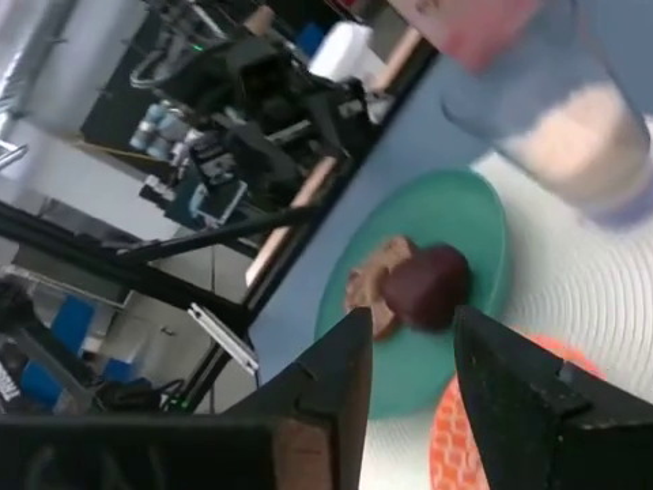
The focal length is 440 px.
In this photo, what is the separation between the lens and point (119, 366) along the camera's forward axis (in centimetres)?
421.9

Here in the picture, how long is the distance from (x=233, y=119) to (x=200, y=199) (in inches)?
97.02

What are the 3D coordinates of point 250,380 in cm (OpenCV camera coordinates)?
(-11.1, 20.3, 67.0)

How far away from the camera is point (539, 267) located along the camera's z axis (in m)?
0.33

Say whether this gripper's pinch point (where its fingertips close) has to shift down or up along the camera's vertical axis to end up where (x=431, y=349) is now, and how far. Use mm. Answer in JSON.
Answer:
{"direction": "down", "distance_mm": 70}

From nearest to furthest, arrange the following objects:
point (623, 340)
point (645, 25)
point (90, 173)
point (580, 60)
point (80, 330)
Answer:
1. point (580, 60)
2. point (623, 340)
3. point (645, 25)
4. point (80, 330)
5. point (90, 173)

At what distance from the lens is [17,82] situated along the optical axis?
440.4 centimetres

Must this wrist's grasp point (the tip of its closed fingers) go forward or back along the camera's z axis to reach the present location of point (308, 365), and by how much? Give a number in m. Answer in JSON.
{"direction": "back", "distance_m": 0.035}

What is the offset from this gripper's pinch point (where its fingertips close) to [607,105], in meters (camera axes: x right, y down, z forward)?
(0.129, -0.094, 0.112)

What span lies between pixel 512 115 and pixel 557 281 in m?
0.15

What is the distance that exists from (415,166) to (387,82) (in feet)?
0.76

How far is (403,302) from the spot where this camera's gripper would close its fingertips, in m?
0.24

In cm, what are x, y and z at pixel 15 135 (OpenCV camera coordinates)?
(-302.9, -107.4, 458.7)

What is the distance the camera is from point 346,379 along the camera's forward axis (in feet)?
0.22

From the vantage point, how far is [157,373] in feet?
13.85

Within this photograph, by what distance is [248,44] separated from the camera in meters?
0.42

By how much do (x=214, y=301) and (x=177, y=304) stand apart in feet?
0.18

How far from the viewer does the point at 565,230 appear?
320mm

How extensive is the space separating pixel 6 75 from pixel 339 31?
358.8 cm

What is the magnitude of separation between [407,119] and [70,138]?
4977mm

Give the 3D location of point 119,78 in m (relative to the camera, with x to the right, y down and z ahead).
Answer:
(-2.017, -1.633, 4.488)

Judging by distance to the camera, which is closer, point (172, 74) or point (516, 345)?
point (516, 345)

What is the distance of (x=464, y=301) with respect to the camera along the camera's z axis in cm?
34.2

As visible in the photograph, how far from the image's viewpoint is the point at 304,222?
72.4 centimetres

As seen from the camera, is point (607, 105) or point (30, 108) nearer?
point (607, 105)

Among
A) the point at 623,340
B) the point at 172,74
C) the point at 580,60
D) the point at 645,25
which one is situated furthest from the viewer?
the point at 172,74

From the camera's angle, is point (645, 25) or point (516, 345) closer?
point (516, 345)
